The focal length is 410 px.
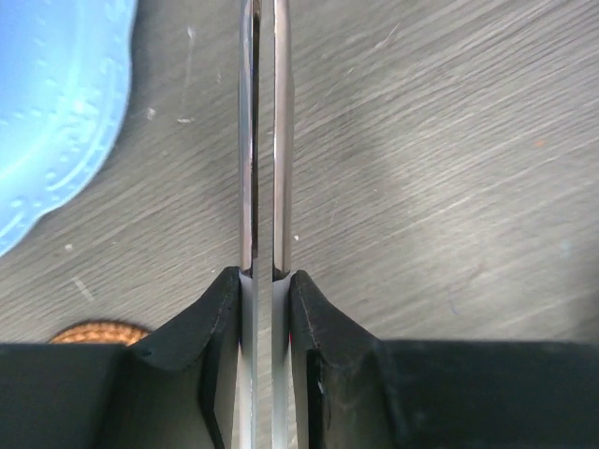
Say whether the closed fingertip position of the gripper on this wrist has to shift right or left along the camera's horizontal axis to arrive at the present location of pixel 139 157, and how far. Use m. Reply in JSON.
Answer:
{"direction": "left", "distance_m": 0.068}

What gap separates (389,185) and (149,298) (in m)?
0.140

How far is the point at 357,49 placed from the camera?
19.0cm

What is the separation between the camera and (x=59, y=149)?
19.3 cm

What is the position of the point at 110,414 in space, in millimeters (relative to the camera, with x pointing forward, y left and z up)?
(40, 19, -20)

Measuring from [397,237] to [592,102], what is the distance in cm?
10.5

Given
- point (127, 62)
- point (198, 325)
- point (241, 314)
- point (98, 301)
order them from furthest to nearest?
point (98, 301), point (127, 62), point (241, 314), point (198, 325)

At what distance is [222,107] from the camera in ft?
0.644

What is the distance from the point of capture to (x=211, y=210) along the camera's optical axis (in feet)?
0.676

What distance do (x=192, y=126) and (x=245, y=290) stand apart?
0.101 metres

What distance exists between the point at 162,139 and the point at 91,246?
0.233ft

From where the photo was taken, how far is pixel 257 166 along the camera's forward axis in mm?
201

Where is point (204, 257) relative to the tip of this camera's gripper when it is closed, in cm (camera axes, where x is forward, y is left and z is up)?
(6.2, 3.7, 0.2)

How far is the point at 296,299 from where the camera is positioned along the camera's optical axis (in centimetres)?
11.6

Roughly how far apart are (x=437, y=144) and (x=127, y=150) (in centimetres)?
15.3

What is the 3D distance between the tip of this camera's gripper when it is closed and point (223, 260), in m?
0.068

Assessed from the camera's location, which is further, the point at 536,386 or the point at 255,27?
the point at 255,27

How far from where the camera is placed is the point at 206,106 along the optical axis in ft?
0.644

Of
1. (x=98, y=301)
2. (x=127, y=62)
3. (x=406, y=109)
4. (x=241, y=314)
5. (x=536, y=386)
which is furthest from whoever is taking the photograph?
(x=98, y=301)

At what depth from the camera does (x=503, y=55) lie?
189 mm

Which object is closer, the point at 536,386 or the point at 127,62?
the point at 536,386

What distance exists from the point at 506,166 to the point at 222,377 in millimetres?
167

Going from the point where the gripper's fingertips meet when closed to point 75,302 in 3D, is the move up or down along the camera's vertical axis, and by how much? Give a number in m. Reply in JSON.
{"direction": "down", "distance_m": 0.024}

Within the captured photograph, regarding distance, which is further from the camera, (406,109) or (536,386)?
(406,109)

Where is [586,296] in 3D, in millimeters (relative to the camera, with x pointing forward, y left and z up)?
(208, -142, -35)

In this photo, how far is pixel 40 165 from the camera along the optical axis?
196 mm

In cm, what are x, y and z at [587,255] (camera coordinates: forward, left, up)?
(20.4, -13.9, -1.5)
